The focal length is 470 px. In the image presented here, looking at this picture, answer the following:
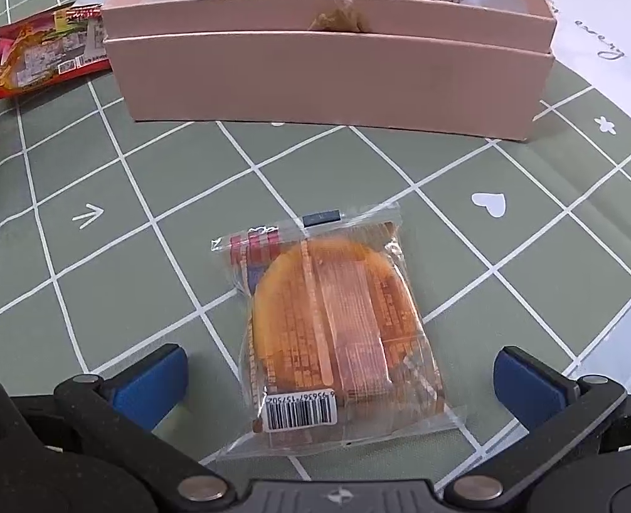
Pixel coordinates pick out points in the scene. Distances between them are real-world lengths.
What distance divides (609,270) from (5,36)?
15.86 inches

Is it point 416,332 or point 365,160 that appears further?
point 365,160

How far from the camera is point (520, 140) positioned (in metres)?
0.206

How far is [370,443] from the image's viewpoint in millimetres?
138

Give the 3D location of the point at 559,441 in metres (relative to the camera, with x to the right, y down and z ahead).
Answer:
(0.040, 0.031, 0.066)

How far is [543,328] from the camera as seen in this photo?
0.158 m

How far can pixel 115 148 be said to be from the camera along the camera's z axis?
21.6 cm

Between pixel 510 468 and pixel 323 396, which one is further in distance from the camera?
pixel 323 396

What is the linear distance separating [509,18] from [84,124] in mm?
218

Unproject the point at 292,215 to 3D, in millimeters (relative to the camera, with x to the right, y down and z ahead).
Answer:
(-9, -17, 189)

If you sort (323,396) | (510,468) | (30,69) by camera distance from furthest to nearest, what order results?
1. (30,69)
2. (323,396)
3. (510,468)

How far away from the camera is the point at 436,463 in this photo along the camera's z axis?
0.136m

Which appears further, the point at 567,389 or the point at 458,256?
the point at 458,256

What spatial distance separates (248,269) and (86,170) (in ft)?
0.369

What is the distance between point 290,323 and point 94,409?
2.74 inches

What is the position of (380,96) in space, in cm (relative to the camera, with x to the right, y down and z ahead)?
(2.8, -7.0, 19.7)

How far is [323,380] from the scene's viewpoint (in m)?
0.132

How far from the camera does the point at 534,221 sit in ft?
0.599

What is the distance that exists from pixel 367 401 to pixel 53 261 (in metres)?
0.144

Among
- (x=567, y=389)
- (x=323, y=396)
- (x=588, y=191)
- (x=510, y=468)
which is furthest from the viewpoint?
(x=588, y=191)

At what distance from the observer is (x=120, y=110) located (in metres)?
0.232

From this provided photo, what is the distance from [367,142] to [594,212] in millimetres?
110

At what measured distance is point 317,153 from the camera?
20.6 cm
